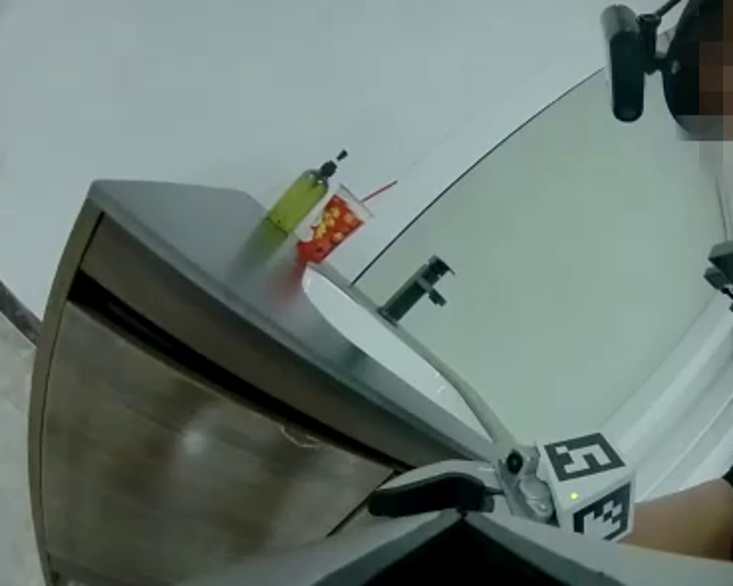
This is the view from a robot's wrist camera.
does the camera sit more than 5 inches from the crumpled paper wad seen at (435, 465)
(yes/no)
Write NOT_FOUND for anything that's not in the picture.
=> NOT_FOUND
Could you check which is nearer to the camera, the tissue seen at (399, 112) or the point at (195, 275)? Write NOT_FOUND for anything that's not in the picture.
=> NOT_FOUND
